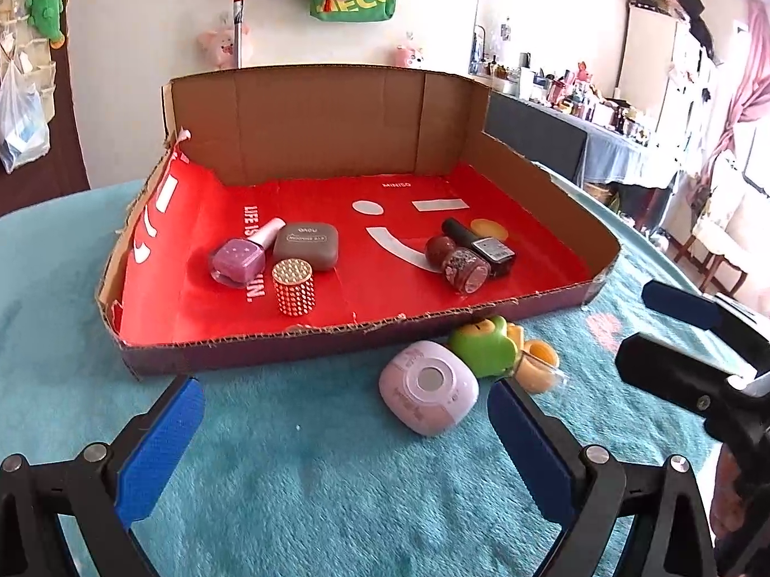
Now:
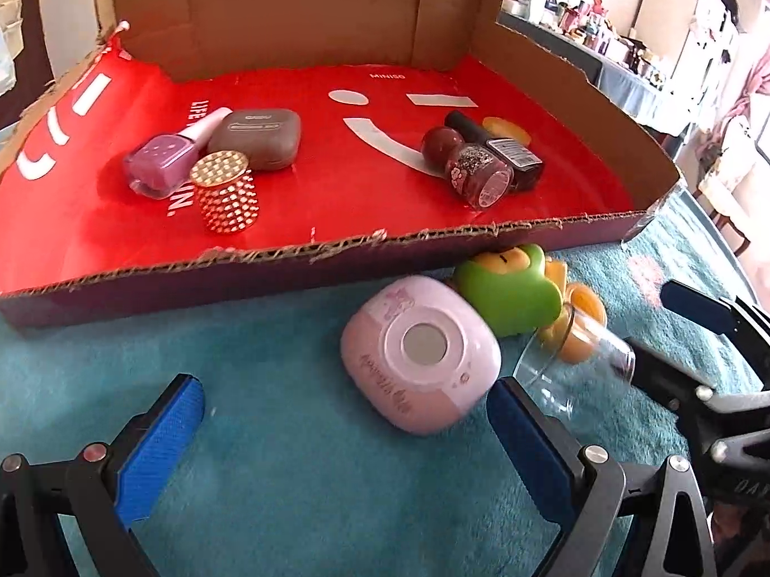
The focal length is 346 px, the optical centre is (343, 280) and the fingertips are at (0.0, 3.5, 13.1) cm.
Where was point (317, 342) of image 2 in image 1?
[363, 382]
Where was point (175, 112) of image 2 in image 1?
[233, 215]
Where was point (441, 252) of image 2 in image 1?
[438, 325]
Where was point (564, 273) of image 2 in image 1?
[521, 334]
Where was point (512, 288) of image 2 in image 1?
[484, 345]
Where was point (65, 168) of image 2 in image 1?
[158, 256]
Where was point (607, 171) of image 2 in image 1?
[568, 251]
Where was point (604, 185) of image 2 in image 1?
[564, 263]
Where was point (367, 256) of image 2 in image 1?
[394, 329]
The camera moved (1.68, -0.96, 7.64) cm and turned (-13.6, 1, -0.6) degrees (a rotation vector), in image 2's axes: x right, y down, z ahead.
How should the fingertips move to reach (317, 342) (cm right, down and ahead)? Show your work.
Same point in image 1: (363, 382)
Lens distortion: too large to triangulate
Estimated depth ≈ 12.7 cm
Right of the camera = (x - centre x) × depth / focal length = (317 - 343) × 12.7 / 346 = -1.0 cm
Down from the camera = (y - centre y) × depth / focal length = (342 - 280) × 12.7 / 346 = 2.3 cm
Offset = (right, down, depth) - fingertips = (-1.0, 2.3, 12.7) - (0.0, 3.5, 13.1) = (-1.0, -1.2, -0.4) cm
Would closing now pinch that exact spot? maybe
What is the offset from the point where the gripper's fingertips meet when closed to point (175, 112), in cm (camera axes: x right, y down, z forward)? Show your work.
Same point in image 1: (233, 215)
Lens distortion: too large to triangulate
Estimated depth ≈ 22.4 cm
Right of the camera ≈ -13.1 cm
Down from the camera ≈ -13.2 cm
Offset = (right, down, depth) - fingertips = (-13.1, -13.2, 22.4) - (0.0, 3.5, 13.1) = (-13.1, -16.7, 9.3) cm
Would closing now pinch that exact spot? no
